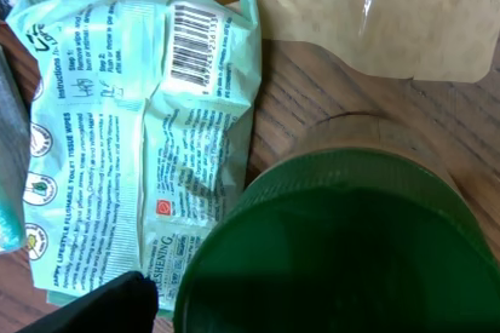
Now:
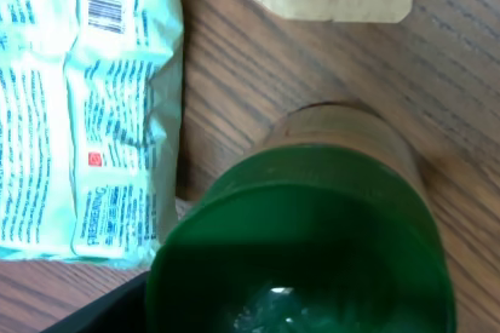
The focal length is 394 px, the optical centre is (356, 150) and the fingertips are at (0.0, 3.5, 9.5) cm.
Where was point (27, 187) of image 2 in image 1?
[93, 233]
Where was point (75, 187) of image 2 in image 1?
[142, 235]
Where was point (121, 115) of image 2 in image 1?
[195, 165]
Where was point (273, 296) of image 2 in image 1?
out of view
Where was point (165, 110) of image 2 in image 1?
[235, 160]
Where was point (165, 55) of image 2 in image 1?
[243, 106]
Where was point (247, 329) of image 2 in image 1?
out of view
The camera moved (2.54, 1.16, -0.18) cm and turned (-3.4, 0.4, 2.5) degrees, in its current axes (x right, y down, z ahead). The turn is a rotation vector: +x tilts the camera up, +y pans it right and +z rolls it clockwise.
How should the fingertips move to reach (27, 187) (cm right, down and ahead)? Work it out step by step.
Same point in image 1: (93, 233)
Lens distortion: small
With the camera's turn undone = (93, 233) rotated by (3.4, -0.4, -2.5) degrees = (95, 221)
Shift in x = 95 − 27 = 68 px
Pixels from centre = 95 − 356 = -261 px
Depth = (focal length × move right − pixels from centre × move ahead) ÷ shift = (394 × 2.54 − (-261) × (-0.18)) ÷ 68 = (1000.76 − 46.98) ÷ 68 = 953.78 ÷ 68 = 14.0 cm
Right of the camera ≈ -11.9 cm
Down from the camera ≈ 1.3 cm
Offset = (right, down, depth) − fingertips = (-11.9, 1.3, 14.0) − (0.0, 3.5, 9.5) = (-11.9, -2.2, 4.5) cm
Between the fingers? no
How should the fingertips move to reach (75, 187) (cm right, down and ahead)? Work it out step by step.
Same point in image 1: (142, 235)
Lens distortion: small
With the camera's turn undone = (142, 235) rotated by (3.4, -0.4, -2.5) degrees = (144, 220)
Shift in x = 144 − 75 = 69 px
Pixels from centre = 144 − 356 = -212 px
Depth = (focal length × move right − pixels from centre × move ahead) ÷ shift = (394 × 2.54 − (-212) × (-0.18)) ÷ 69 = (1000.76 − 38.16) ÷ 69 = 962.6 ÷ 69 = 14.0 cm
Right of the camera = (x − centre x) × depth ÷ focal length = (75 − 356) × 14.0 ÷ 394 = -10.0 cm
Down from the camera = (y − centre y) × depth ÷ focal length = (187 − 150) × 14.0 ÷ 394 = 1.3 cm
Offset = (right, down, depth) − fingertips = (-10.0, 1.3, 14.0) − (0.0, 3.5, 9.5) = (-10.0, -2.2, 4.5) cm
Between the fingers? no
